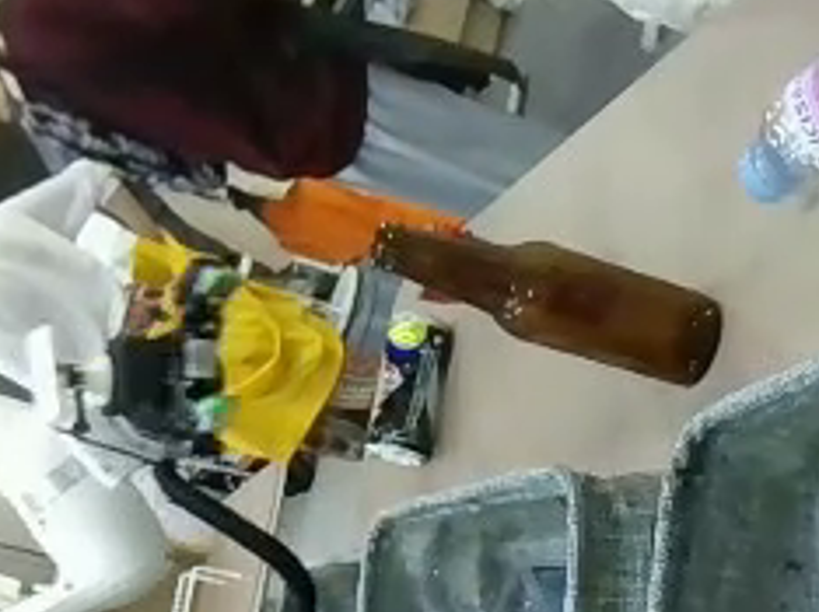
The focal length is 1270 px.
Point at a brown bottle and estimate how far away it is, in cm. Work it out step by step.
Location: (565, 302)
Edges: (375, 240), (715, 349)
Size in the image = sqrt((715 - 375)**2 + (349 - 240)**2) = 357 px
True size ~ 19.2 cm
Depth = focal length * true size / size in the image = 1270 * 19.2 / 357 = 68.3 cm
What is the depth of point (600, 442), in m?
0.802
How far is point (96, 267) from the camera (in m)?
2.706
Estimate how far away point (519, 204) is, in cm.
106.7
